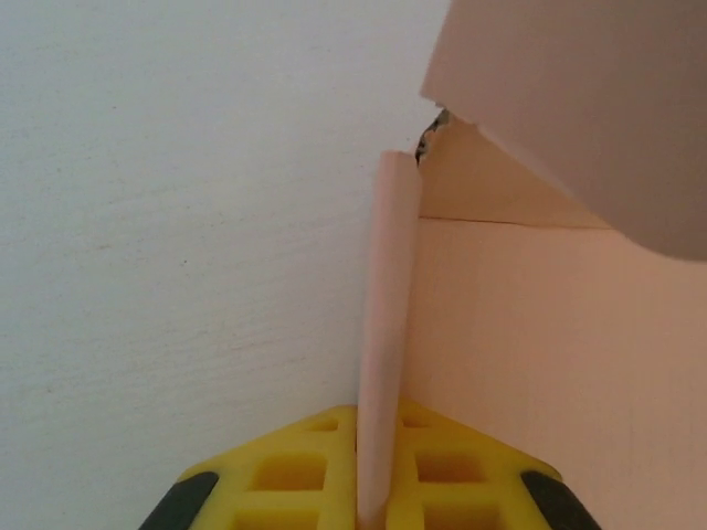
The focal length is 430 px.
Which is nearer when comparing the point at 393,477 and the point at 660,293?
the point at 393,477

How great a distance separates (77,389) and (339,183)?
0.073 meters

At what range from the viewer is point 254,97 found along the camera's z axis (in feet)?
0.327

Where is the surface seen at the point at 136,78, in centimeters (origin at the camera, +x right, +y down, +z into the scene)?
(-5.0, -4.3, 10.0)

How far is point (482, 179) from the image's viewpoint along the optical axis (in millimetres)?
90

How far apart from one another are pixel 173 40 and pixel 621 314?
0.387 ft

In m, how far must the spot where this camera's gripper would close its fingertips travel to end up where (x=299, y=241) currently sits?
0.042

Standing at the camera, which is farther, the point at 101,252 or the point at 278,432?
the point at 101,252

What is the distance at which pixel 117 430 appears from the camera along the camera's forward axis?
9.4 cm

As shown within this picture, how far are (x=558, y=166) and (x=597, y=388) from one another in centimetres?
4.7

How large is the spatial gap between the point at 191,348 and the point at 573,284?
8.4 cm

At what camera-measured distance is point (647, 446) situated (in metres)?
0.091

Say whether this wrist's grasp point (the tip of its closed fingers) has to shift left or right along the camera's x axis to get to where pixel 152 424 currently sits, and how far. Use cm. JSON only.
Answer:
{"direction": "left", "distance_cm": 4.5}

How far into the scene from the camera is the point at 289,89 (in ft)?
0.328

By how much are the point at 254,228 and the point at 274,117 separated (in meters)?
0.026

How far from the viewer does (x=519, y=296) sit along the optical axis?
91mm

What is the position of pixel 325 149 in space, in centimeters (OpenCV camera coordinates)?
(-0.6, -2.6, 9.9)

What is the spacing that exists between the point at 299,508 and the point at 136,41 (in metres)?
0.104

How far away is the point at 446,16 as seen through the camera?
0.099 metres

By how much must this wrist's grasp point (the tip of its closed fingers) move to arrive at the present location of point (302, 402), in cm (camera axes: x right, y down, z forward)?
(-1.2, -0.4, 0.2)

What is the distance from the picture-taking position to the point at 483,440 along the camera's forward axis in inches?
2.83

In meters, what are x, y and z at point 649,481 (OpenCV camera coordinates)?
(0.064, 0.046, 0.091)

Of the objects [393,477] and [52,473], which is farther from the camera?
[52,473]

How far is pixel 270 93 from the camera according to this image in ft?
0.328
